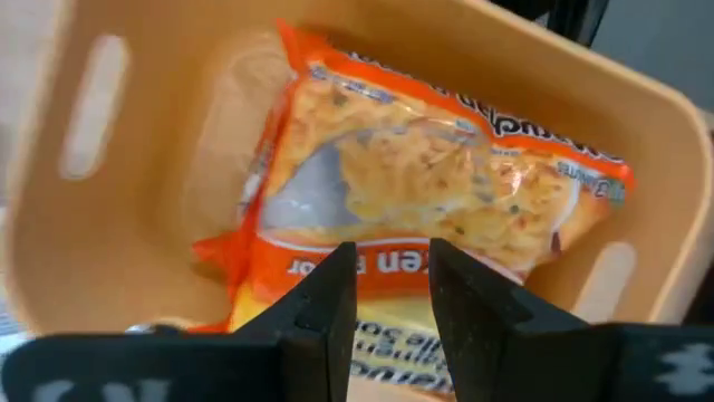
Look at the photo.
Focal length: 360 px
Between the point at 8,202 and the point at 144,312, the one more in the foreground is the point at 8,202.
From the viewpoint of this photo, the orange packet at 446,212 is 12.6 cm away.
As the crow flies, the point at 328,156 to the orange packet at 446,212 is 4.5 cm.
The point at 328,156 sits 12.1 cm from the camera.
